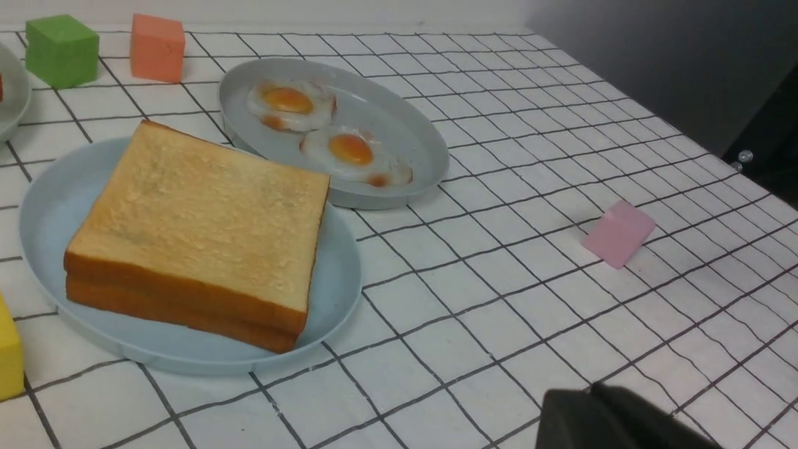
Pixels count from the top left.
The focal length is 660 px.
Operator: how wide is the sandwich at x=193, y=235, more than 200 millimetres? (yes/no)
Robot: no
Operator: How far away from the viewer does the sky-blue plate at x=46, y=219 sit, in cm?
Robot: Roughly 37.1 centimetres from the viewpoint.
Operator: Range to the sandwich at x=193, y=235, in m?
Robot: That's 0.349 metres.
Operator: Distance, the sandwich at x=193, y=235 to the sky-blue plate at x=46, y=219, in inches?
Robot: Best guess: 3.5 inches.
